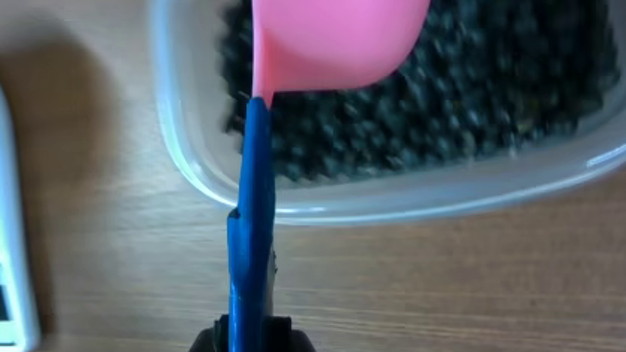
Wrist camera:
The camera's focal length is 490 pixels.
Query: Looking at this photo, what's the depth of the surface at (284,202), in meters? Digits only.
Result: 0.16
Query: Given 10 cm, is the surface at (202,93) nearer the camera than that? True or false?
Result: false
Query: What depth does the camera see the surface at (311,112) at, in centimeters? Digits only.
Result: 19
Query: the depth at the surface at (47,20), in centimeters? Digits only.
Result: 30
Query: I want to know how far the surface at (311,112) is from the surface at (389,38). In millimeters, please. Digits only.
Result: 89
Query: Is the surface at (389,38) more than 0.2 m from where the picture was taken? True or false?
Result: false
